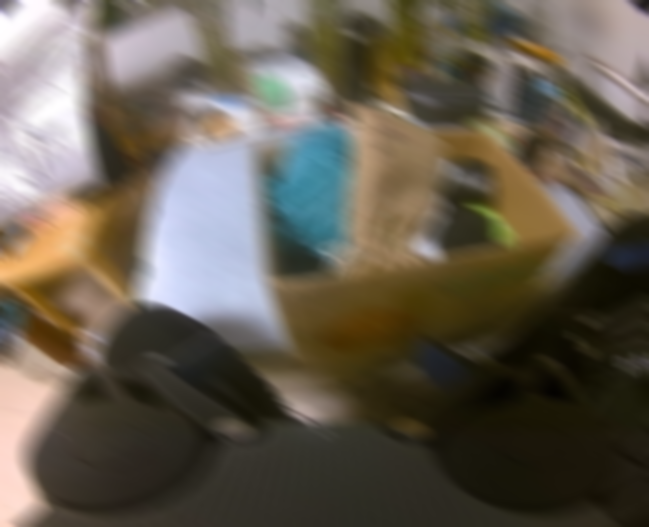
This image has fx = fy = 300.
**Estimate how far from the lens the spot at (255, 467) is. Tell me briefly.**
The camera is 48 millimetres from the spot at (255, 467).

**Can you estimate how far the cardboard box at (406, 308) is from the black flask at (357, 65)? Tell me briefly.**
My estimate is 509 millimetres.

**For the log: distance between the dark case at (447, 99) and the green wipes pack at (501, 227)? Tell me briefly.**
Best guess: 419 millimetres.

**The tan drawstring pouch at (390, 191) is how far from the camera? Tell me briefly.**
About 203 millimetres.

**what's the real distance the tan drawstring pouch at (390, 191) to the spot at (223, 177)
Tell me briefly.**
The distance is about 370 millimetres.

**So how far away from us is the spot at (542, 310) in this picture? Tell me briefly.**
Somewhere near 330 millimetres.

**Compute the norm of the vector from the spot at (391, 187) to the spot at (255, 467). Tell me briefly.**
It's about 193 millimetres.

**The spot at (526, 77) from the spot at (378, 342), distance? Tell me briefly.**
My estimate is 762 millimetres.

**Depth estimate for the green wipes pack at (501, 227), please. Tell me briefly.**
Close to 245 millimetres.

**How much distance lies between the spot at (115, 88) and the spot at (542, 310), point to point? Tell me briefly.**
Somewhere around 1389 millimetres.

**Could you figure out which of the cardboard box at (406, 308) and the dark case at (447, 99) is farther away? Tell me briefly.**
The dark case, by depth.

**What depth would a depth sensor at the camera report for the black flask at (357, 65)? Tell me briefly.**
489 millimetres or so.

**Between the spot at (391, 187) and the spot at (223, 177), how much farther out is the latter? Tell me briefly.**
282 millimetres more distance.

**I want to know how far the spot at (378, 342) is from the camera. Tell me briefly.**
It's about 260 millimetres away.

